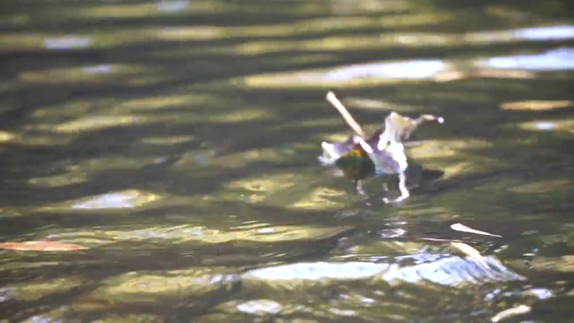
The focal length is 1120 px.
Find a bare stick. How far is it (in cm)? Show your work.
Location: (345, 114)
Edges: (328, 93), (364, 137)
Size in pixels = √((364 - 328)² + (137 - 93)²) = 57 px
Real size ≈ 6.6 cm
Depth = focal length · real size / size in pixels = 1120 · 6.6 / 57 = 129.7 cm
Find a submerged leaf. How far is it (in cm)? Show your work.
Location: (467, 250)
Edges: (451, 242), (483, 257)
Size in pixels = √((483 - 451)² + (257 - 242)²) = 35 px
Real size ≈ 3.0 cm
Depth = focal length · real size / size in pixels = 1120 · 3.0 / 35 = 96.0 cm
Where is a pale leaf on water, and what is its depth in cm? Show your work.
Location: (471, 230)
Edges: (450, 226), (502, 237)
Size in pixels = √((502 - 450)² + (237 - 226)²) = 53 px
Real size ≈ 4.7 cm
Depth = focal length · real size / size in pixels = 1120 · 4.7 / 53 = 99.3 cm
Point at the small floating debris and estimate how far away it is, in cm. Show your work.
Location: (373, 148)
Edges: (319, 157), (443, 122)
Size in pixels = √((443 - 319)² + (157 - 122)²) = 129 px
Real size ≈ 13.6 cm
Depth = focal length · real size / size in pixels = 1120 · 13.6 / 129 = 118.1 cm
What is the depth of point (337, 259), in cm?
94.8
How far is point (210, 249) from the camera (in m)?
0.979
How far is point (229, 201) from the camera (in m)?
1.081
